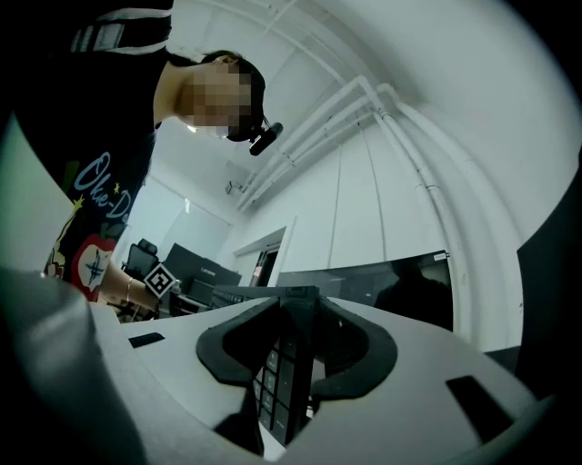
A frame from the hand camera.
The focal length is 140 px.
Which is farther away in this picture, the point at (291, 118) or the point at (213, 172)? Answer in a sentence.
Of the two, the point at (291, 118) and the point at (213, 172), the farther is the point at (213, 172).
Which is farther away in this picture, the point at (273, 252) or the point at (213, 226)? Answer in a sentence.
Of the two, the point at (273, 252) and the point at (213, 226), the farther is the point at (213, 226).
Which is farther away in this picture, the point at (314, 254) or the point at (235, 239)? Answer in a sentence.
Of the two, the point at (314, 254) and the point at (235, 239), the farther is the point at (235, 239).
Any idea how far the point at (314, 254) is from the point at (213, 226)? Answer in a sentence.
Measured point to point, the point at (314, 254) and the point at (213, 226) are 2.91 metres apart.
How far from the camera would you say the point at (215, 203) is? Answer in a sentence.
The point at (215, 203) lies at roughly 3.04 metres from the camera.
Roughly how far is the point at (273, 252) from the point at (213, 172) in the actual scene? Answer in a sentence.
The direct distance between the point at (273, 252) and the point at (213, 172) works out to 2.92 metres.
